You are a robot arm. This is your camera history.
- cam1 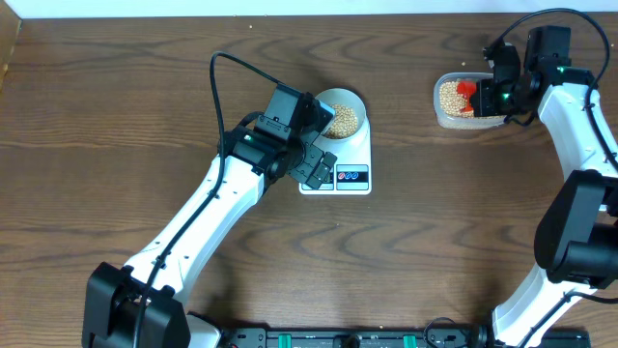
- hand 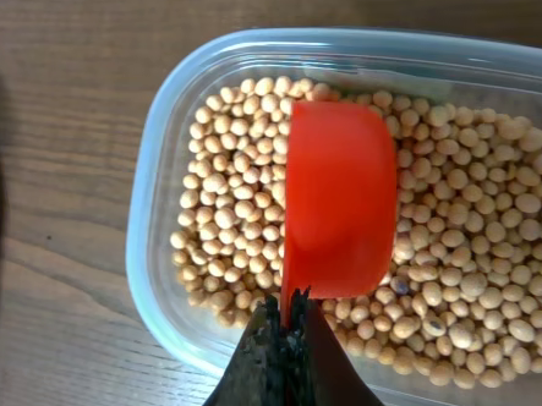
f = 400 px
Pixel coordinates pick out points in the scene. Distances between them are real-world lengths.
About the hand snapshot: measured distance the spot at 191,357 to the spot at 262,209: 5.7cm
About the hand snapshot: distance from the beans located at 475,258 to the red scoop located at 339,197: 6.4cm
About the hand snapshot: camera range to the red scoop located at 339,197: 10.5cm
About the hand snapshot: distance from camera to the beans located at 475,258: 13.5cm
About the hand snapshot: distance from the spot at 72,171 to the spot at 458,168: 20.1cm
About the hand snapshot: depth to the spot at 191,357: 13.4cm
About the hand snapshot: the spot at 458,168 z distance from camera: 13.6cm
